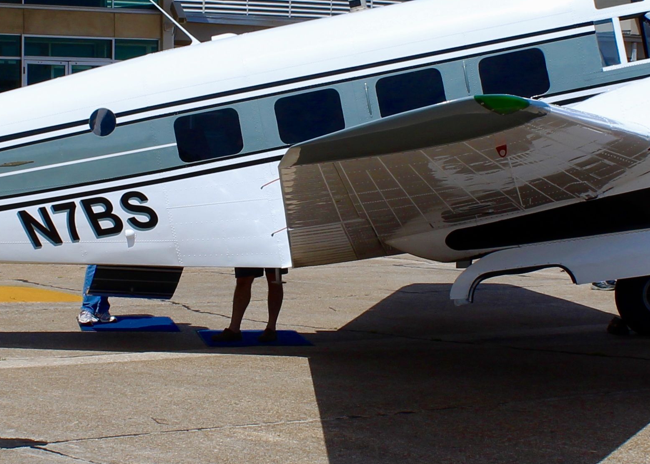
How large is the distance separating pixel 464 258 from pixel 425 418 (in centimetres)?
232

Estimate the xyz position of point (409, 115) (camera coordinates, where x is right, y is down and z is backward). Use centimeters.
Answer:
(45, -63, -693)

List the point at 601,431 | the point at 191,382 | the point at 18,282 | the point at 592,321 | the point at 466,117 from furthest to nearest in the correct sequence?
the point at 18,282 → the point at 592,321 → the point at 191,382 → the point at 601,431 → the point at 466,117

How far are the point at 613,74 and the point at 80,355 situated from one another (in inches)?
209

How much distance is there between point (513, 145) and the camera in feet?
27.8

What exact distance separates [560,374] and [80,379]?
401cm

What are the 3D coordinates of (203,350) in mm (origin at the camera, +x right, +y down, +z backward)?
(-1164, 1129, -12228)

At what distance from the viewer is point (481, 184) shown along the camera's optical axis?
935 centimetres

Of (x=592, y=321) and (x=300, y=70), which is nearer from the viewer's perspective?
(x=300, y=70)

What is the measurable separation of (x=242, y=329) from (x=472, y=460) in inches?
235

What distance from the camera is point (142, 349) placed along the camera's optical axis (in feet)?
39.7

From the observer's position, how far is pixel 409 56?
1069cm

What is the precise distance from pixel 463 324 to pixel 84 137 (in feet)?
16.7

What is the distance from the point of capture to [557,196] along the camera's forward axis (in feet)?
32.8

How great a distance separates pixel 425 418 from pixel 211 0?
2393cm

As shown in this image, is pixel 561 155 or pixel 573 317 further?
pixel 573 317

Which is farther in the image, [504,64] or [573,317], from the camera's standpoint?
[573,317]

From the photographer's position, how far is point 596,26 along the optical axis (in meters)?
10.7

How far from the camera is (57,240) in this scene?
11.3 metres

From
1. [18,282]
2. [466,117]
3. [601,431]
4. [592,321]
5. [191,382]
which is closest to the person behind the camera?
[466,117]

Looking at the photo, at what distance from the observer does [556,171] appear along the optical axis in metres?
9.29

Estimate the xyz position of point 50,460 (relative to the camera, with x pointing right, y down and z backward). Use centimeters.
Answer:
(-166, 138, -771)

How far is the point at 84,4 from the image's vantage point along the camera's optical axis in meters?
28.8
